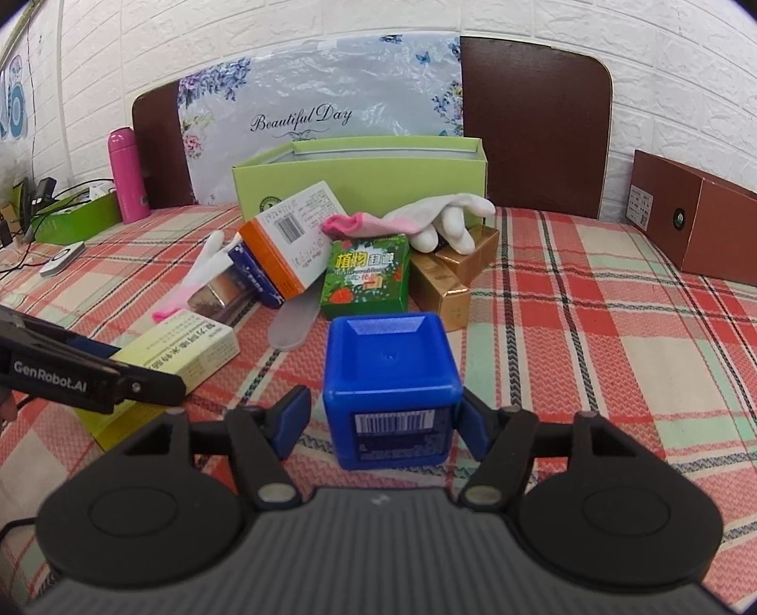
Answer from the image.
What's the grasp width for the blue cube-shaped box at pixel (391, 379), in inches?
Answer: 1.8 inches.
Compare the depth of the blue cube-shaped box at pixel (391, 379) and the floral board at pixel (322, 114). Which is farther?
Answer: The floral board.
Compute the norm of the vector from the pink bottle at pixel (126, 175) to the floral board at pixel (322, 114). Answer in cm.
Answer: 41.2 centimetres.
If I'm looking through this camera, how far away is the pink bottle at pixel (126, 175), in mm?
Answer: 510 millimetres.
